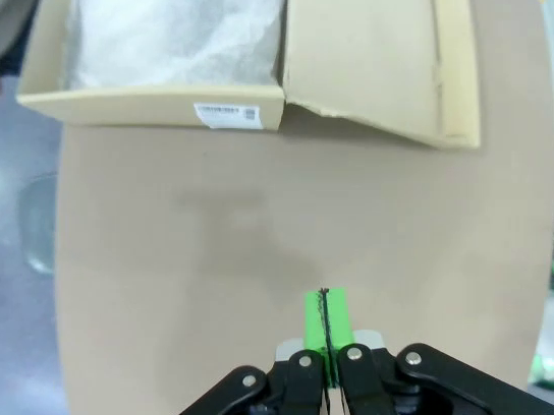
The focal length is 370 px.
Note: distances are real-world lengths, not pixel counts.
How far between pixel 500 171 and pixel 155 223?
0.39 metres

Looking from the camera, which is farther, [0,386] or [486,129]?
[0,386]

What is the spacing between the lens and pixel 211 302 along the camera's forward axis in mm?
359

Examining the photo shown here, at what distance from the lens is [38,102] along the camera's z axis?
23.3 centimetres

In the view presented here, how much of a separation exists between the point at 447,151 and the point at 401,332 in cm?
20.4

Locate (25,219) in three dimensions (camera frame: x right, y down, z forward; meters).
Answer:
(-0.660, 0.025, 0.819)

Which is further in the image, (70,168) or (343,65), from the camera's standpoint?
(70,168)

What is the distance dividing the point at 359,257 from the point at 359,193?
0.214ft

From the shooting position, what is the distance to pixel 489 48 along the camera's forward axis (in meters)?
0.38

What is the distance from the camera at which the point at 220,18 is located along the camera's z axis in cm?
28.5

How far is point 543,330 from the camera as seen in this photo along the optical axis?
490mm

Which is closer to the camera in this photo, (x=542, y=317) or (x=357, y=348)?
(x=357, y=348)

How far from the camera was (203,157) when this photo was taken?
1.176ft

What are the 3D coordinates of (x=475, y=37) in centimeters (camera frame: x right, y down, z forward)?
(24.2, -21.0, 37.4)

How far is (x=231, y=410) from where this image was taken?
0.290 ft

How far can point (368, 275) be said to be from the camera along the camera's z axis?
0.37 meters

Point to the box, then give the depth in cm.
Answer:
(247, 48), 28.1 cm

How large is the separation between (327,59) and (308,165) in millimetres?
126
